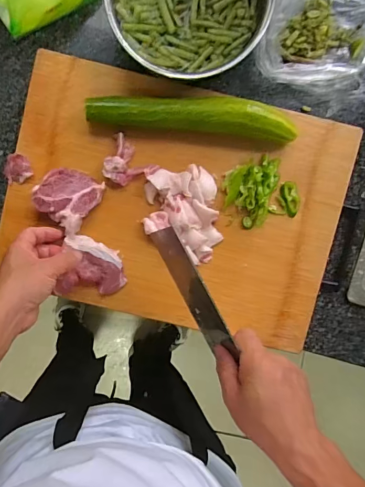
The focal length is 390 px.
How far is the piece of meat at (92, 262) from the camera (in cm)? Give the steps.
Edges: (58, 281), (126, 281)
Actual size ≈ 9.0 cm
Apparent size = 126 − 58 = 68 px
Depth = focal length × actual size ÷ apparent size = 390 × 9.0 ÷ 68 = 51.6 cm
